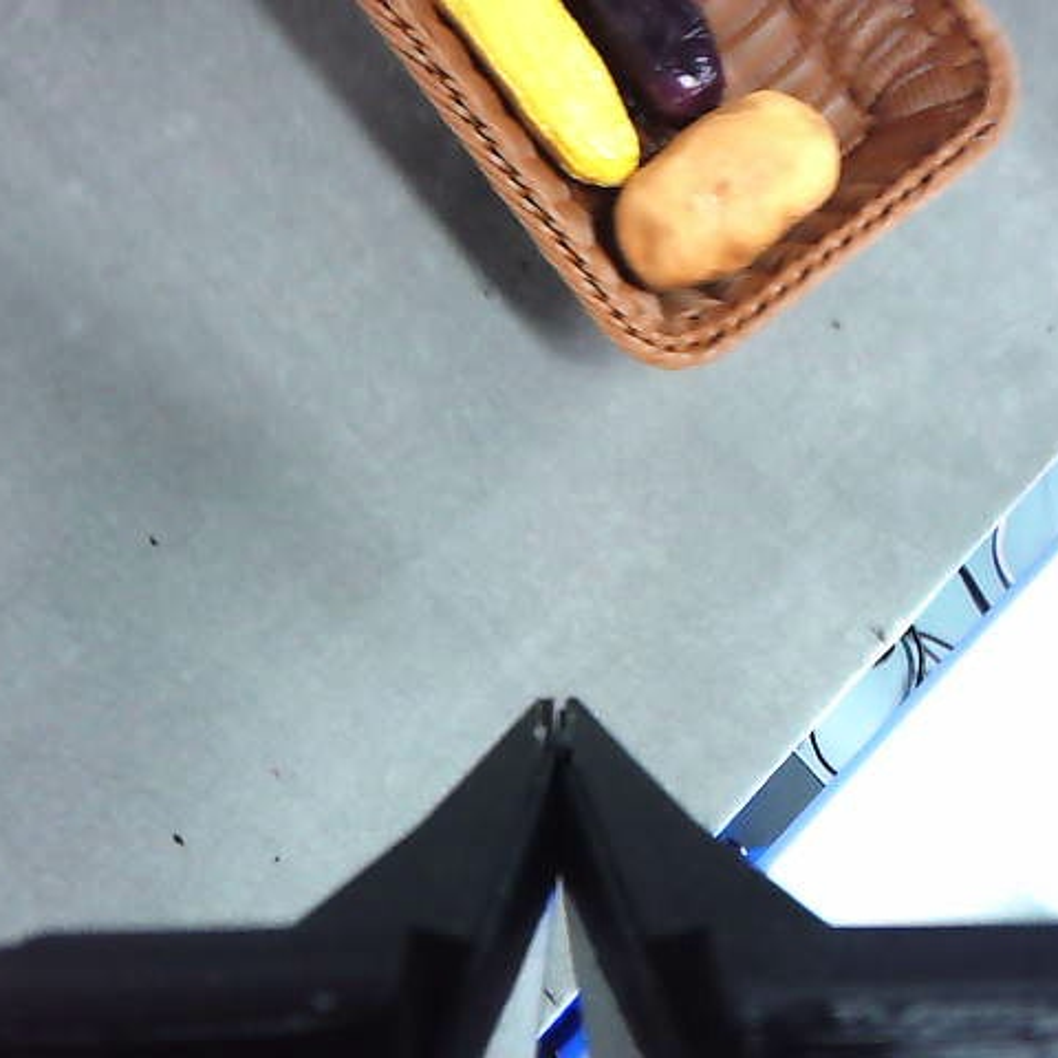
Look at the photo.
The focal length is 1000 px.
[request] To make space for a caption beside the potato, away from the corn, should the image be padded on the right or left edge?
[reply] Right.
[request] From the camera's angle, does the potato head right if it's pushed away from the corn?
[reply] Yes.
